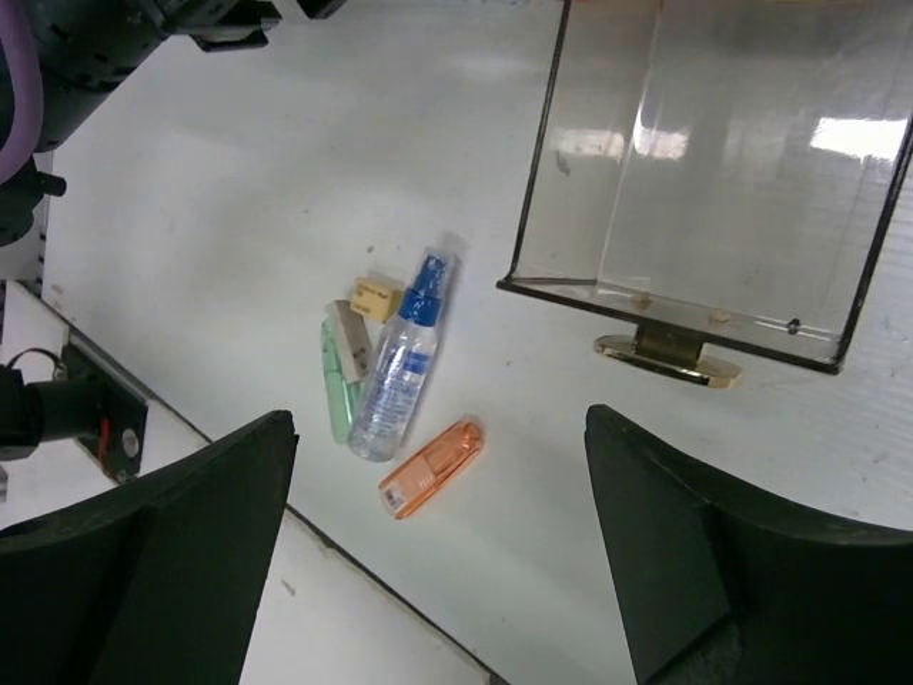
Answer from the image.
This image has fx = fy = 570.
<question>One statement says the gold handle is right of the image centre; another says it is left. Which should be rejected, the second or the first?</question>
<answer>The second</answer>
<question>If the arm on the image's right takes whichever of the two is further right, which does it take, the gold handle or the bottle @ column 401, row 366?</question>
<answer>The gold handle</answer>
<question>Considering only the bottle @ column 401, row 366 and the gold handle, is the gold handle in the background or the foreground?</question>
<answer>The foreground</answer>
